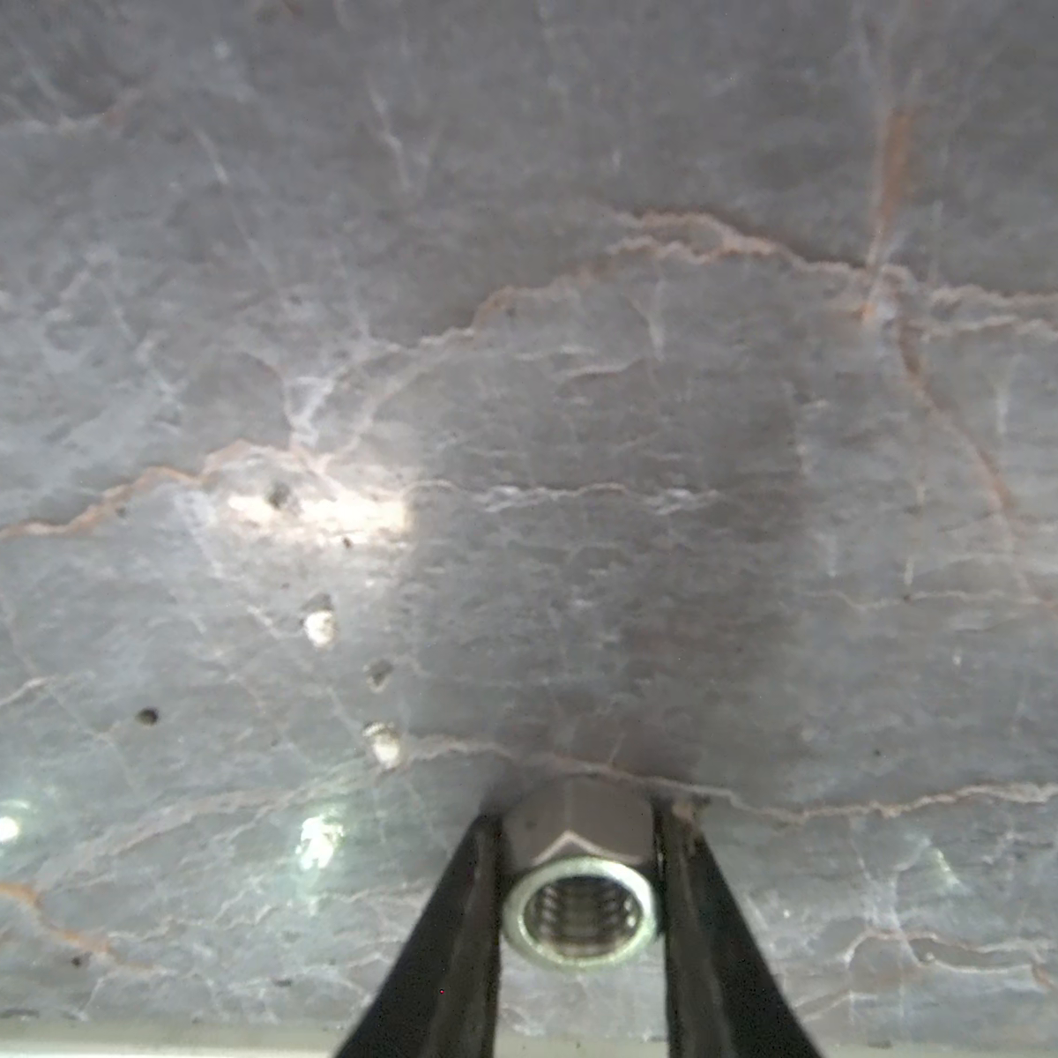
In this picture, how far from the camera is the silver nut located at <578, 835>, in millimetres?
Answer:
The depth is 85 mm.
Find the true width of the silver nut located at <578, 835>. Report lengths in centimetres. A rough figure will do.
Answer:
Approximately 2 cm.
